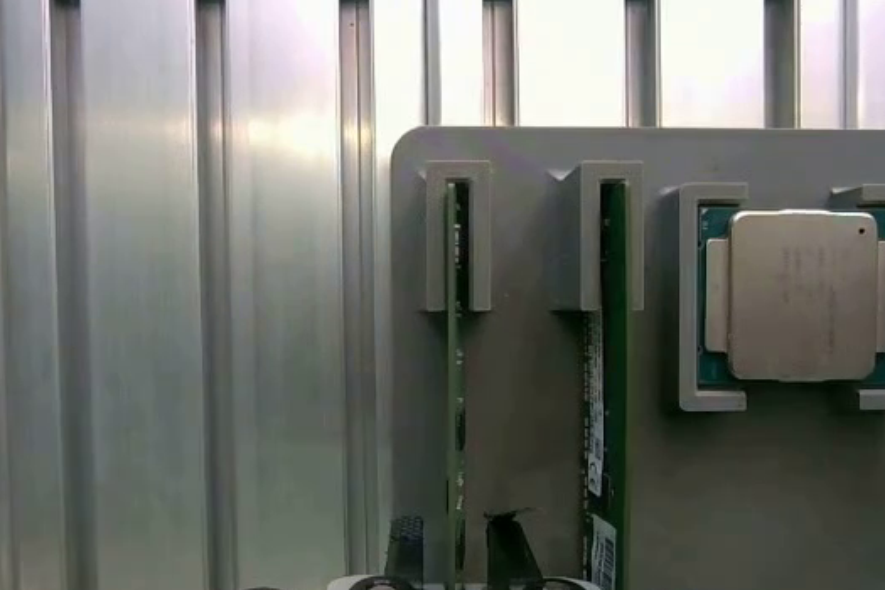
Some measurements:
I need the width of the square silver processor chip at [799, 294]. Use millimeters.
38 mm
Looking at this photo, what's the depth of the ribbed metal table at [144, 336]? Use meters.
0.183 m
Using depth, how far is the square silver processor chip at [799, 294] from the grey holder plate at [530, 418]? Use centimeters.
7.5 cm
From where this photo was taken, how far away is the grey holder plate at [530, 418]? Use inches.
7.1 in
